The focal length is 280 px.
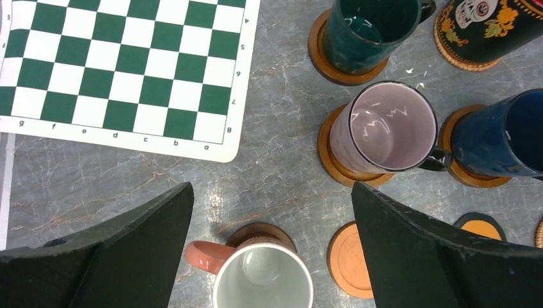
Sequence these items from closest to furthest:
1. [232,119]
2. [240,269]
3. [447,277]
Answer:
[447,277] → [240,269] → [232,119]

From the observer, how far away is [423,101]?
268 mm

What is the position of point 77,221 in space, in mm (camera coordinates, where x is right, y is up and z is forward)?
(-233, -77, 322)

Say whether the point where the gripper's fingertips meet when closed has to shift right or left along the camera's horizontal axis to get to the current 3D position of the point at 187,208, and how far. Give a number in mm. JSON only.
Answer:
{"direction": "left", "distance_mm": 43}

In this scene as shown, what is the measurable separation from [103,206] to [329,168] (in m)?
0.273

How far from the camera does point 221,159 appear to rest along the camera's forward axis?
1.118 feet

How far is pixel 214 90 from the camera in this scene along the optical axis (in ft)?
1.152

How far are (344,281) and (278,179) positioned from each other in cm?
14.3

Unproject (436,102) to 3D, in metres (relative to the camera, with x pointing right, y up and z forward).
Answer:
(0.216, 0.071, 0.371)

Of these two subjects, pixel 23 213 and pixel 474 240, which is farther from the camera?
pixel 23 213

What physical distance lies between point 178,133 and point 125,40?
5.48 inches

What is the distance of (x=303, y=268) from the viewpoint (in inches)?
8.91

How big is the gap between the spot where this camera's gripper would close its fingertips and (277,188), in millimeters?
194

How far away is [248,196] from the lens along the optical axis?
0.339 metres

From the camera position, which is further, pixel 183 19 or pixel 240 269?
pixel 183 19

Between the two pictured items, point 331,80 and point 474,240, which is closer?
point 474,240

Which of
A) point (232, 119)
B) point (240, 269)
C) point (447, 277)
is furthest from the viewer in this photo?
point (232, 119)

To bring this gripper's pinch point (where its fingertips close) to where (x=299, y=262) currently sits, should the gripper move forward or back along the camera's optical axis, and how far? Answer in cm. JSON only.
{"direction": "forward", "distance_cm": 7.7}

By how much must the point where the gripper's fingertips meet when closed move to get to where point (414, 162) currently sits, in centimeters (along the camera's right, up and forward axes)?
(13.6, 1.2, 11.7)

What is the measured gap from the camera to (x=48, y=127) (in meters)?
0.332

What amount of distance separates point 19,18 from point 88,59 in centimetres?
9.9

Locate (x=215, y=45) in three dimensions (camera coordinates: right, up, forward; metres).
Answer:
(-0.079, 0.142, 0.358)

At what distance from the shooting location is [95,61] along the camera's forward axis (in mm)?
346

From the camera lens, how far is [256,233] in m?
0.324

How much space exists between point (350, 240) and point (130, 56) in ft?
1.173

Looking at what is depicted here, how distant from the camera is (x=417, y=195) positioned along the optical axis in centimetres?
35.3
